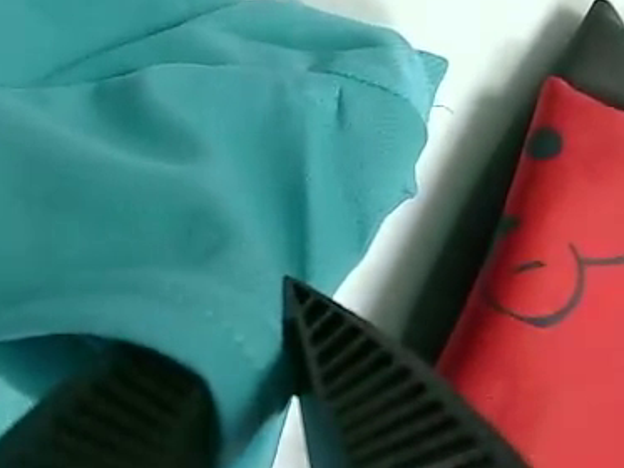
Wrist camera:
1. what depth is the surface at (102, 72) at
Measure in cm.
17.9
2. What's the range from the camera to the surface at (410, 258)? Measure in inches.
8.7
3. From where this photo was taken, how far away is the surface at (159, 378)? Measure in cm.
10.8
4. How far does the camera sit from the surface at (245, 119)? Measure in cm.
16.7
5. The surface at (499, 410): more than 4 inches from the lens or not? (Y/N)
Y
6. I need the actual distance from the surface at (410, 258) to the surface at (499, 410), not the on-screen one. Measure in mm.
51
